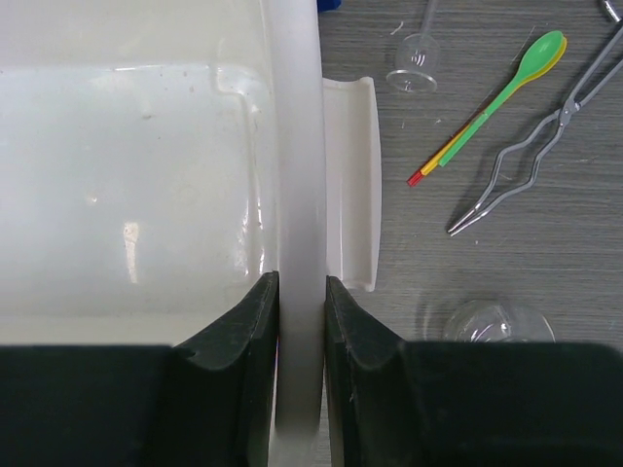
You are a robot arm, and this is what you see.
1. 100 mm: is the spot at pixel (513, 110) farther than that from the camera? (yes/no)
yes
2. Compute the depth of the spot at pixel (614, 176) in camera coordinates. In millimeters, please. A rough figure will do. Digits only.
287
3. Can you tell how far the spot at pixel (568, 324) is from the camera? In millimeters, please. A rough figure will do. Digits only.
301
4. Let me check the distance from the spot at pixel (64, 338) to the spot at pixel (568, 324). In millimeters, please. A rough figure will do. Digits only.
396
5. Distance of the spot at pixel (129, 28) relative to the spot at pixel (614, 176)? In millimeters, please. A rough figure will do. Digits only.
363
